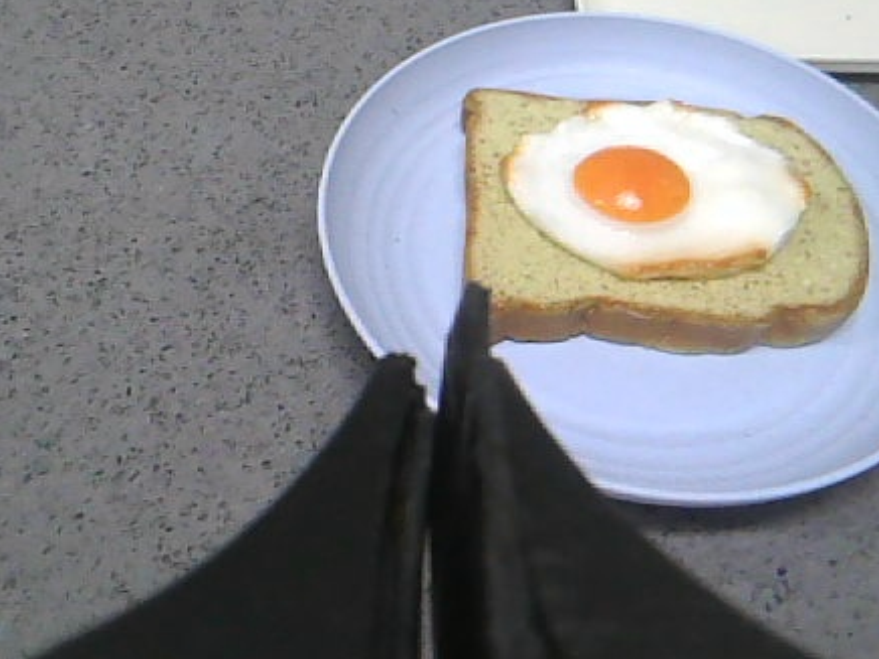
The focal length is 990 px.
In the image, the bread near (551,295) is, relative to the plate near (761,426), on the left.
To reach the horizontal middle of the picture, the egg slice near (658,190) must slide left.
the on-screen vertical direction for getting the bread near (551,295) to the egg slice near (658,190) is up
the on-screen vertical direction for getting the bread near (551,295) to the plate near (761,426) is down
